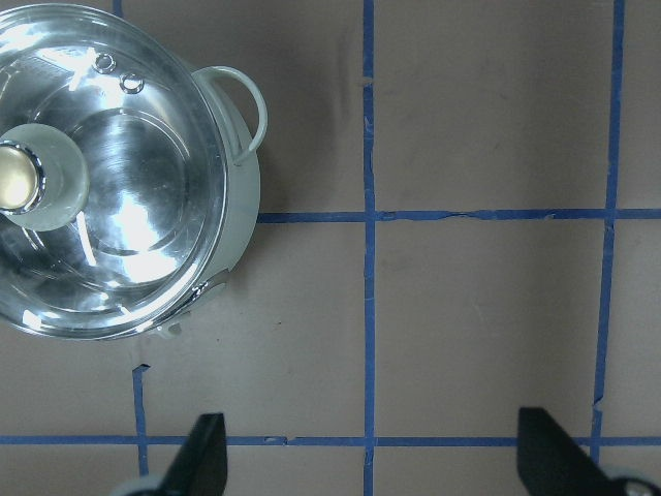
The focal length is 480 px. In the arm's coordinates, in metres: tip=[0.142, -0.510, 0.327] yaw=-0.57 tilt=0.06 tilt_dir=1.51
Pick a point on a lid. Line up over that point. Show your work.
Lid: pixel (114, 171)
Going straight down, the gripper lands at: (355, 286)
Gap right in the picture ≈ -0.213 m
Gap up in the picture ≈ 0.116 m
Picture right, in the arm's axes = (cos(yaw), sin(yaw)) = (cos(-0.57), sin(-0.57)) = (0.842, -0.540)
Picture up, in the arm's axes = (-sin(yaw), cos(yaw)) = (0.540, 0.842)
Move = gap right × picture right + gap up × picture up = -0.213 × (0.842, -0.540) + 0.116 × (0.540, 0.842) = (-0.117, 0.213) m
Target = tip + move = (0.142, -0.510) + (-0.117, 0.213) = (0.025, -0.297) m
Length of the move = √((-0.117)² + 0.213²) = 0.243 m
Lined up before moving (within 0.02 m)? 0.243 ≥ 0.02, so no
